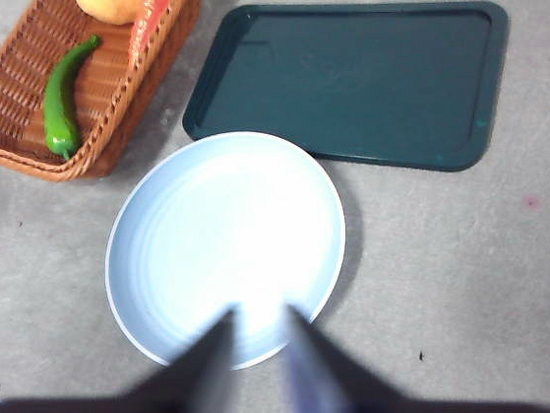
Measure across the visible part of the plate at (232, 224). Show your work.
True size ~ 19.6 cm
Opposite edges: (108, 242), (343, 255)
Apparent size = sqrt((343 - 108)**2 + (255 - 242)**2) = 235 px
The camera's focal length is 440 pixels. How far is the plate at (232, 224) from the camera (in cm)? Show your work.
Distance from the camera = focal length * true size / apparent size = 440 * 19.6 / 235 = 36.7 cm
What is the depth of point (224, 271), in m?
0.36
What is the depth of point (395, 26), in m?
0.40
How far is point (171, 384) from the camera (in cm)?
8.3
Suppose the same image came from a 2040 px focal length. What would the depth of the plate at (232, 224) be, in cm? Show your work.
Distance from the camera = focal length * true size / apparent size = 2040 * 19.6 / 235 = 170.1 cm
